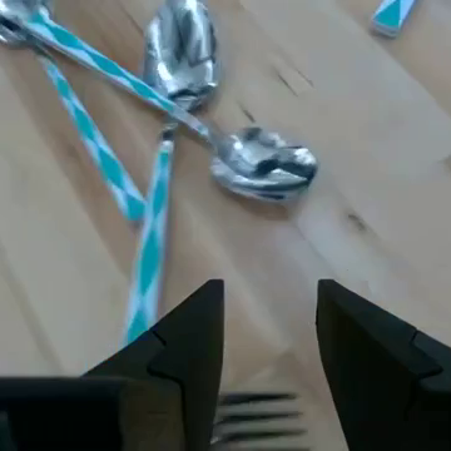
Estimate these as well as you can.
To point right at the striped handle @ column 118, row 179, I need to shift 6.7 cm to the left and 0.8 cm up.
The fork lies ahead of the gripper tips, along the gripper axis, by 2.8 cm.
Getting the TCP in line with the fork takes 1.2 cm to the left and 8.1 cm down.
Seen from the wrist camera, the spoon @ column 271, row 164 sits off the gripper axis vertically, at 1.8 cm up.
